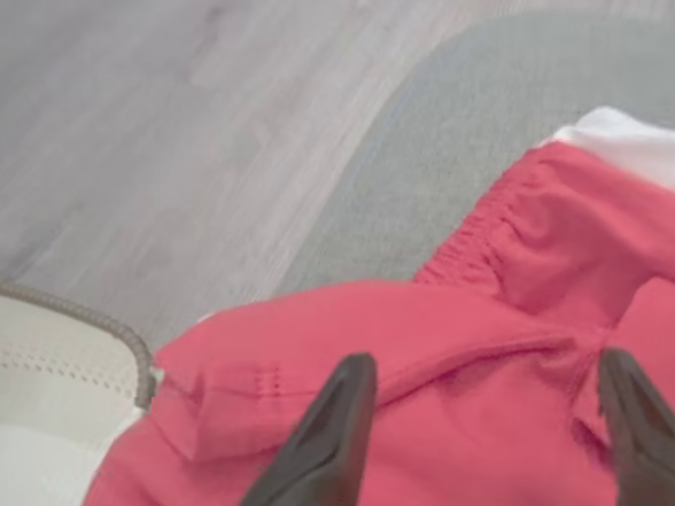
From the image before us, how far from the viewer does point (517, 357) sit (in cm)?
14.5

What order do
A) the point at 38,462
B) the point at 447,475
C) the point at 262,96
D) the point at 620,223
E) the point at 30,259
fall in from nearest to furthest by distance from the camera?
the point at 447,475, the point at 620,223, the point at 38,462, the point at 30,259, the point at 262,96

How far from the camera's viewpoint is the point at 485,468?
5.13 inches

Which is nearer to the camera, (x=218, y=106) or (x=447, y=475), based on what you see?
(x=447, y=475)

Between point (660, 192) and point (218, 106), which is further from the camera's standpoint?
point (218, 106)

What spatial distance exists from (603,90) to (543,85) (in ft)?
0.097

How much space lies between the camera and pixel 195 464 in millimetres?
156

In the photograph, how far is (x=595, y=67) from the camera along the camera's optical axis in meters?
0.276

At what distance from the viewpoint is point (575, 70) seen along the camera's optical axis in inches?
10.90

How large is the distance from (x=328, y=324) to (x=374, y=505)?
57 mm

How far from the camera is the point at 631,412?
0.076 m

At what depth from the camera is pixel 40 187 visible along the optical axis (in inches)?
35.18

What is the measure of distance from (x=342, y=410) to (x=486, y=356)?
0.229 feet

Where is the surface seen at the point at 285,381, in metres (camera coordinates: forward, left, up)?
(0.154, 0.013, -0.034)

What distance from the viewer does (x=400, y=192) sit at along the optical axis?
0.834 feet

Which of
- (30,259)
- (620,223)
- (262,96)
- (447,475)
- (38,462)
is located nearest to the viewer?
(447,475)

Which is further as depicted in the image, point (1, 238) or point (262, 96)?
point (262, 96)

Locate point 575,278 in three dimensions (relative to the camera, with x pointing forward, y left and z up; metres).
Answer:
(0.158, -0.070, -0.007)

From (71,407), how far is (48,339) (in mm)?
96

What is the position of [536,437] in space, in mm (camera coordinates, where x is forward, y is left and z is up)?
(130, -49, -46)

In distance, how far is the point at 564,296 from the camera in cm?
15.8

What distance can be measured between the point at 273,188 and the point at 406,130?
54.4 centimetres

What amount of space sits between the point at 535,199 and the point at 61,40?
43.32 inches
